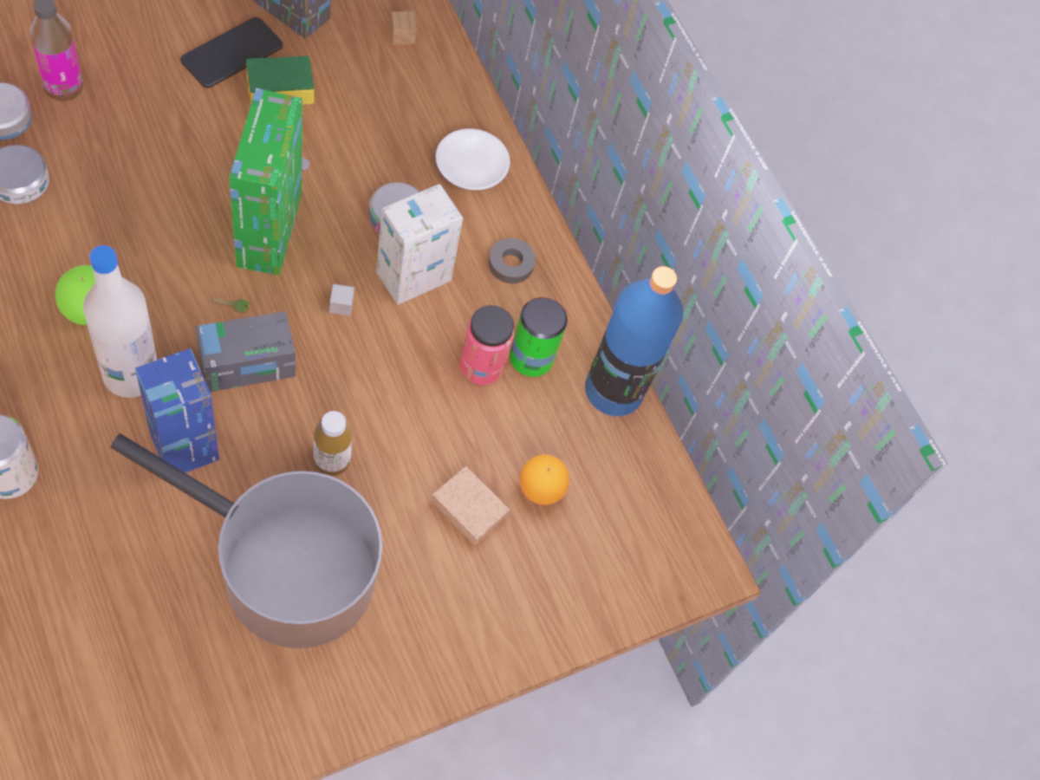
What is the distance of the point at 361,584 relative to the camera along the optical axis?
1802mm

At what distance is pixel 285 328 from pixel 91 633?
472 mm

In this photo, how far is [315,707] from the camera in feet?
5.660

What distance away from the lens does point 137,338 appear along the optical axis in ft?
5.760

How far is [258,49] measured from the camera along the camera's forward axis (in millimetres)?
2168

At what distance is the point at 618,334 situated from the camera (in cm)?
179.9

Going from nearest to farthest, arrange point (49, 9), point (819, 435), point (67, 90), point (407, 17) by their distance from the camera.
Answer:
point (819, 435) → point (49, 9) → point (67, 90) → point (407, 17)

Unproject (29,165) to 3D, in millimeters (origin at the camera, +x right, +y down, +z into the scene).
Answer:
(-709, -323, 1982)

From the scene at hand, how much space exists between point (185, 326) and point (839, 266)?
5.465 feet

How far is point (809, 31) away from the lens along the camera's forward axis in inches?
133.79

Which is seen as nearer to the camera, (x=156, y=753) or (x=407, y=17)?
(x=156, y=753)

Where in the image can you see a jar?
[487, 345]

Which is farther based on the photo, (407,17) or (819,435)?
(407,17)

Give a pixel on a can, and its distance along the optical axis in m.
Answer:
(537, 336), 1.876 m

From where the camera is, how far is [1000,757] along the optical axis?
262.1 cm

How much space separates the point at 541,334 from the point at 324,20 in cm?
71.0

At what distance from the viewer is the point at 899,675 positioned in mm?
2667

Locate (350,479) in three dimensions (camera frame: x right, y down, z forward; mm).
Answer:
(-231, 122, 1870)

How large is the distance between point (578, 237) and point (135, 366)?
0.854 metres
